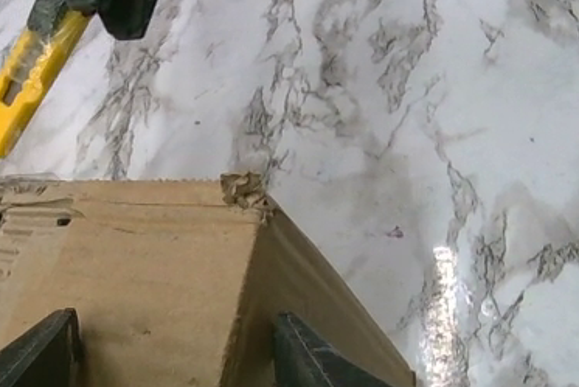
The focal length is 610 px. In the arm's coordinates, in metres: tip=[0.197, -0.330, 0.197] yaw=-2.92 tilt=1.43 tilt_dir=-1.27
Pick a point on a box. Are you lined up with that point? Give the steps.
Box: at (177, 274)
Spot straight below the gripper: (175, 326)
Error right in the picture ≈ 0.006 m
Error up in the picture ≈ 0.009 m
Picture right, in the arm's axes = (cos(yaw), sin(yaw)) = (cos(-2.92), sin(-2.92)) = (-0.976, -0.220)
Picture up, in the arm's axes = (-sin(yaw), cos(yaw)) = (0.220, -0.976)
Move = error right * picture right + error up * picture up = 0.006 * (-0.976, -0.220) + 0.009 * (0.220, -0.976) = (-0.004, -0.010) m
New position = tip + move = (0.197, -0.330) + (-0.004, -0.010) = (0.193, -0.340) m
Length of the move = sqrt((-0.004)^2 + (-0.010)^2) = 0.011 m
Lined up (within 0.02 m)? 0.011 < 0.02, so yes
